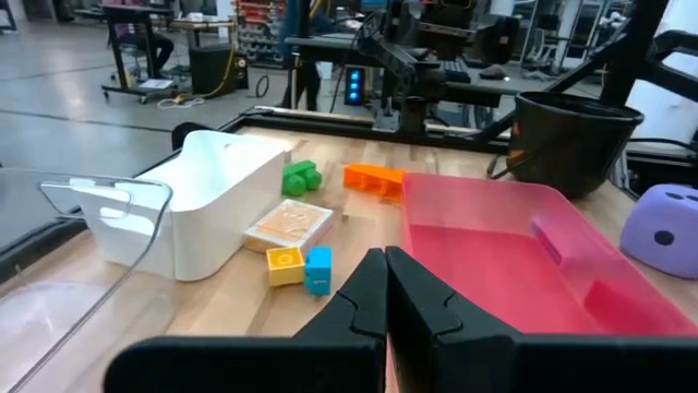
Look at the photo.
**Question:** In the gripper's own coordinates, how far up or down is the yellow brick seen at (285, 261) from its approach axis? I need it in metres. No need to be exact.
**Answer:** down 0.11 metres

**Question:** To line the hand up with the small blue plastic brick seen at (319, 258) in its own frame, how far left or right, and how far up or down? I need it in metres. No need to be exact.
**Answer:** left 0.04 metres, down 0.11 metres

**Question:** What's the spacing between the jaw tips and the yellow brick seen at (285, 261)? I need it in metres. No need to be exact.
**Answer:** 0.24 metres

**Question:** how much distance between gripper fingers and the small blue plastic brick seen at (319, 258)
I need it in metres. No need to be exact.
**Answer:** 0.22 metres

